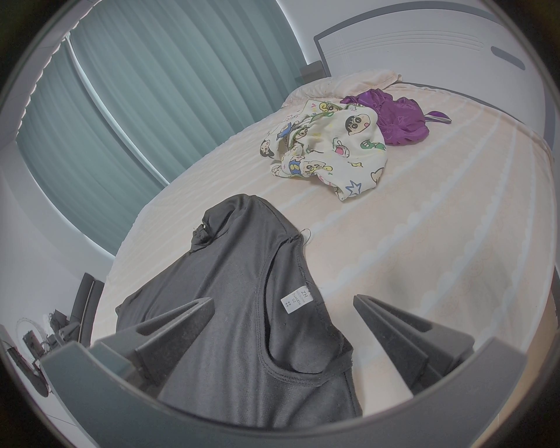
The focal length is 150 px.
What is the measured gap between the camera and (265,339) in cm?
13.8

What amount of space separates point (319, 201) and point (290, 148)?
142mm

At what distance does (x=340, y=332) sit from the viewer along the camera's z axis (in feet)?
0.392

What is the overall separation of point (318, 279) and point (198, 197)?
0.491 m

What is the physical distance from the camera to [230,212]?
0.952 ft

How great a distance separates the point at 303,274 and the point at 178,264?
0.266 meters

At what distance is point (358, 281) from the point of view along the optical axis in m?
0.142

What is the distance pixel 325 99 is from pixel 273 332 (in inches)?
35.37

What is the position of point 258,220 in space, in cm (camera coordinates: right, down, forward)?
(-3.6, -0.6, 24.9)

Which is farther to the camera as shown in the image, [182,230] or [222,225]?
[182,230]

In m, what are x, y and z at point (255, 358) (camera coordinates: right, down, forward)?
(-0.026, 0.143, 0.128)

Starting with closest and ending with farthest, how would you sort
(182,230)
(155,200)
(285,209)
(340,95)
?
1. (285,209)
2. (182,230)
3. (340,95)
4. (155,200)

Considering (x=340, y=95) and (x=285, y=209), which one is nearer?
(x=285, y=209)

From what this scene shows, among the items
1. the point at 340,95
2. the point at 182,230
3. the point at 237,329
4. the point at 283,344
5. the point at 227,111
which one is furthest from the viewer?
the point at 227,111

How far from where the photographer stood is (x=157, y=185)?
1266 mm

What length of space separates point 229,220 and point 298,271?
0.168m

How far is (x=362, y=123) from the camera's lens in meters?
0.220

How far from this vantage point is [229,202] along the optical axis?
311mm

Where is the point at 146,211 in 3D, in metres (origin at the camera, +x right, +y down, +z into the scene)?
(-0.983, -0.093, 0.888)

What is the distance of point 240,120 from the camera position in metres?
1.200

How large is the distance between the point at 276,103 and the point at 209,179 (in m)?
1.209

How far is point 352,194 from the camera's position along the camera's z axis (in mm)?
193

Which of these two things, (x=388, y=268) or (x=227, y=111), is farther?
(x=227, y=111)
